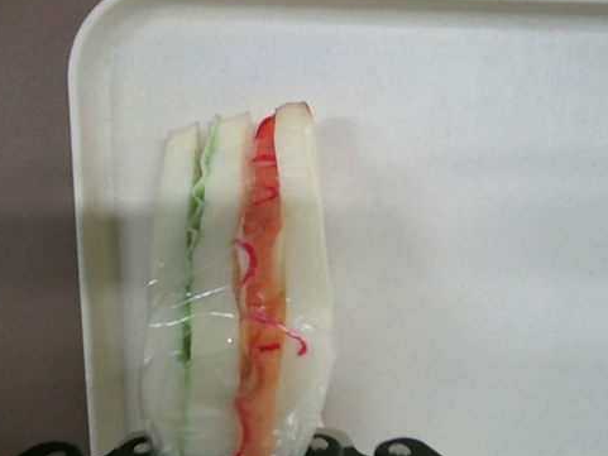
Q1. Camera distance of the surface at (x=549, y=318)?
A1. 7.5 inches.

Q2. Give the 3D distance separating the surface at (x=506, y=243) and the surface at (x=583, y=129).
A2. 2.0 inches.

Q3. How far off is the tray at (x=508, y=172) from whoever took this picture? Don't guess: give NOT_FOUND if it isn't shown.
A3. 7.3 inches.

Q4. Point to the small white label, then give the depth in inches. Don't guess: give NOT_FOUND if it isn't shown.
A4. NOT_FOUND

